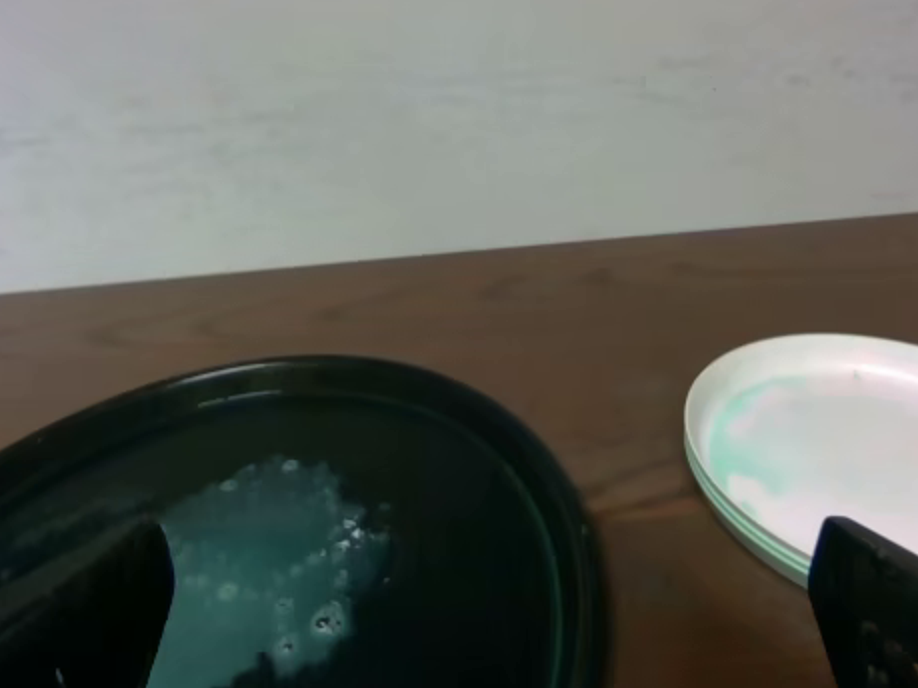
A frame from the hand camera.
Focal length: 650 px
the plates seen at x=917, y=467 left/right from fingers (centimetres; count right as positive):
+21
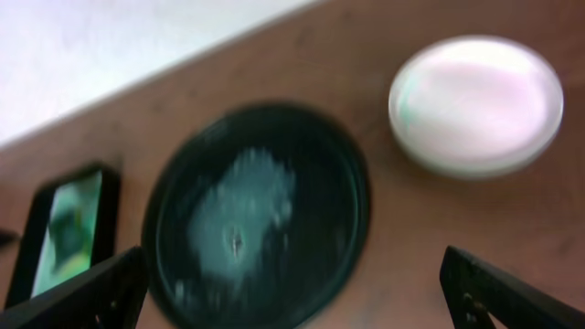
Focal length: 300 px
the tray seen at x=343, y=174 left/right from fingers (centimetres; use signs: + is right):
+7
